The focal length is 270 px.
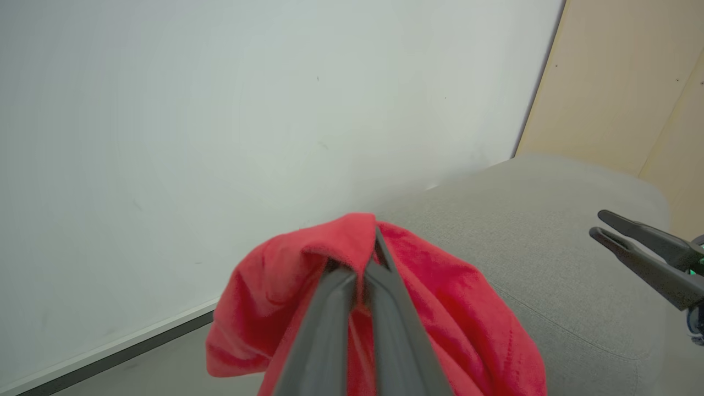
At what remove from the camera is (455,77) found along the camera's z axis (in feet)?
3.196

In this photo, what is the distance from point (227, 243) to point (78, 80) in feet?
1.355

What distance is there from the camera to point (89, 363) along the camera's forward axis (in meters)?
0.543

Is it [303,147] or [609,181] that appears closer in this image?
[303,147]

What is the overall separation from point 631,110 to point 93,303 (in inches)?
75.79

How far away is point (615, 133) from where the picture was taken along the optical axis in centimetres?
116.0

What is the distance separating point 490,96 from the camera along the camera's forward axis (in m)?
1.192

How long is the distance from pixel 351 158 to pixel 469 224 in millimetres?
399

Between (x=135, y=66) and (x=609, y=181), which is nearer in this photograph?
(x=135, y=66)

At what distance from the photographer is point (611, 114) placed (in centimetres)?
115.4

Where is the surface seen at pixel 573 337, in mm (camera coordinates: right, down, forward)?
(324, 190, 381)

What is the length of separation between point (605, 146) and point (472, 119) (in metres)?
0.658

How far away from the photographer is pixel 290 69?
1.946ft

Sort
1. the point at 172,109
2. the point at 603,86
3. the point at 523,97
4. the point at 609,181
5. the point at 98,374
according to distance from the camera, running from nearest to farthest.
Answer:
1. the point at 172,109
2. the point at 98,374
3. the point at 609,181
4. the point at 603,86
5. the point at 523,97

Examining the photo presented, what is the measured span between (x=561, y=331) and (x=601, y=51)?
4.524 feet

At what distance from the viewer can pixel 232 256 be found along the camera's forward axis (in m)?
0.686

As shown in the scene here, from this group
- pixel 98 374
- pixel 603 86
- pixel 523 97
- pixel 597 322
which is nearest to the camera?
pixel 597 322

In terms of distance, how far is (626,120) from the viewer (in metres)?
1.117

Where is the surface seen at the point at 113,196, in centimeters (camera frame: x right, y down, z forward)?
(-44.1, -2.3, 47.5)

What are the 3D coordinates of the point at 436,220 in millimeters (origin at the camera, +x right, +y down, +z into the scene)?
(184, 24, 590)

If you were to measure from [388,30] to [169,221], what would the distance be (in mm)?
718

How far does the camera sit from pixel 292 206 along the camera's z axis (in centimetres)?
74.5

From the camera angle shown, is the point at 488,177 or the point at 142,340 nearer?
the point at 142,340
